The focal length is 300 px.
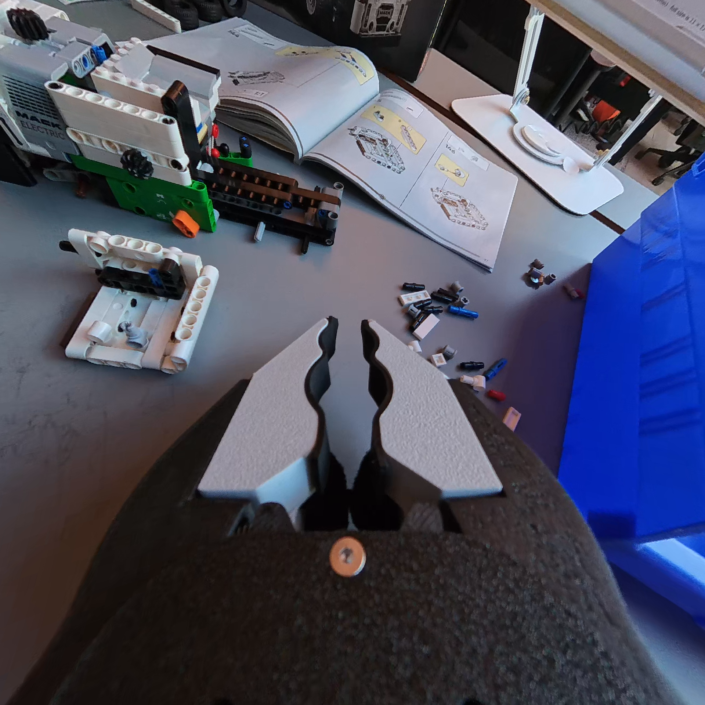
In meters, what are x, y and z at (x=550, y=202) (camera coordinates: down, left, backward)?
(-0.173, -0.228, -0.340)

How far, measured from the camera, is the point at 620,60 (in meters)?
0.250

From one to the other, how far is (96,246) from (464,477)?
18.6 centimetres

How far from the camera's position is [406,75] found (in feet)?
1.266

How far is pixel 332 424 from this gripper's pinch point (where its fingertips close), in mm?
56

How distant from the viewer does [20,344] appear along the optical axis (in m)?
0.141

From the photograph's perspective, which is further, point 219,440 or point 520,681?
point 219,440

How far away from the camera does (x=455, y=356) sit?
0.670 feet

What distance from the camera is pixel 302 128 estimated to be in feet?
0.802

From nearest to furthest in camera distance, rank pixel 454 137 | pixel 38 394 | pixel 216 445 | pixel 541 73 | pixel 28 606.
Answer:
pixel 216 445, pixel 28 606, pixel 38 394, pixel 454 137, pixel 541 73

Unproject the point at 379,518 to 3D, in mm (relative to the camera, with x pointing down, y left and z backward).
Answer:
(81, -13, -145)

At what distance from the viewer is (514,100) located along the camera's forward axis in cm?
40.2

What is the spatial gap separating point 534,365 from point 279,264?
19.8cm

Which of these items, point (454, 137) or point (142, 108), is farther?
point (454, 137)

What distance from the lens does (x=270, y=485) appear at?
0.212 feet

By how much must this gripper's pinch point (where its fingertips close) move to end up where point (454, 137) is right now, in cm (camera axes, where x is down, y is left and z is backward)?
(-22.8, -11.5, -18.1)

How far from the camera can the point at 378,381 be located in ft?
0.340

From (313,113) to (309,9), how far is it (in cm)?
24.4

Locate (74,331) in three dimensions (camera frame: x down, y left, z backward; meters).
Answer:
(-0.010, 0.137, -0.146)

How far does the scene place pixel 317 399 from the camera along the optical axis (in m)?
0.104

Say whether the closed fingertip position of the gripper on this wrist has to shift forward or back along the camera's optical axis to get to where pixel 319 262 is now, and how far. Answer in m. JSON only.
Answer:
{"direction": "forward", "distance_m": 0.060}

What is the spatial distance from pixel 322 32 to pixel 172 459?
53.3 cm

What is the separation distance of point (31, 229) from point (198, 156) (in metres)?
0.103

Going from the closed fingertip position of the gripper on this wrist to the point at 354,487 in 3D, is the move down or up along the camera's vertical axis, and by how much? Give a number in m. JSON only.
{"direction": "down", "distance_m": 0.083}

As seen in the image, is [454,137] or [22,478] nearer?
[22,478]

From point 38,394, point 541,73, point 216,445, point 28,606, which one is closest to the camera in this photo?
point 216,445

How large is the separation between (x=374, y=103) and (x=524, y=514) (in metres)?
0.380
